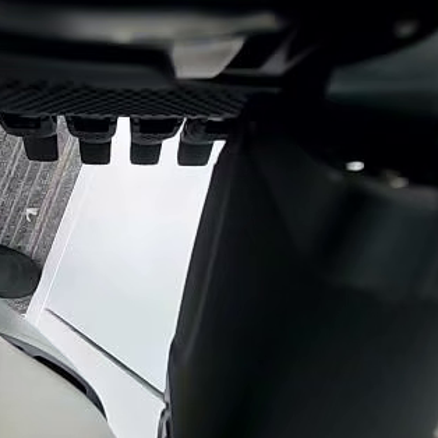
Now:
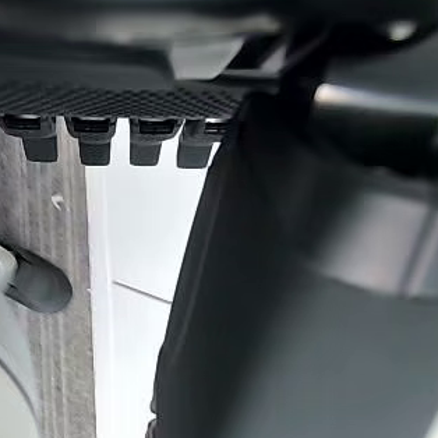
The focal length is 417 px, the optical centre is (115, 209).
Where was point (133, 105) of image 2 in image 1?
on the gripper
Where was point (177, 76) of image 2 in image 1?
on the gripper
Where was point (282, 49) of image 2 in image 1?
on the gripper
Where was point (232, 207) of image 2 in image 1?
on the gripper
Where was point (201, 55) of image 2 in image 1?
on the gripper
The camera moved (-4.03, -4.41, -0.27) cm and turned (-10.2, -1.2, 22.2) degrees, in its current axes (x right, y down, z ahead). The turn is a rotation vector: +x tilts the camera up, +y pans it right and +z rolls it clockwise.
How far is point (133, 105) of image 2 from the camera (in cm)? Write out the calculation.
In image 1: it moves with the camera, so can't triangulate
Depth by eye ≈ 7.8 cm
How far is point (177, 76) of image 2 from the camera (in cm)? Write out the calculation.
In image 1: it moves with the camera, so can't triangulate
Depth by eye ≈ 6.1 cm
